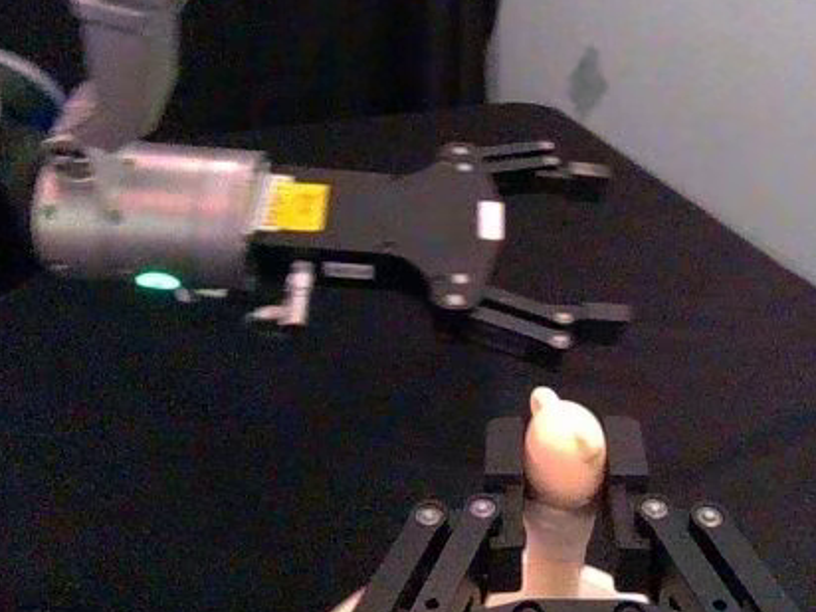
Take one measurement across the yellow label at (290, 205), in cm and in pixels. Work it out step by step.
Real size ≈ 2.3 cm
Opposite edges: (269, 202), (328, 211)
Size in pixels = √((328 − 269)² + (211 − 202)²) = 60 px
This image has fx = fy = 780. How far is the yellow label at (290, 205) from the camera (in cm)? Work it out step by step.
Distance from the camera = focal length × real size ÷ size in pixels = 780 × 2.3 ÷ 60 = 29.9 cm
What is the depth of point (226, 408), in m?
0.398
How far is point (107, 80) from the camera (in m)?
0.241
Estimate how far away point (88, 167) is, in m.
0.274
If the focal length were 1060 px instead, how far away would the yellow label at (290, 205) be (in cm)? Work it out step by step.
Distance from the camera = focal length × real size ÷ size in pixels = 1060 × 2.3 ÷ 60 = 40.6 cm
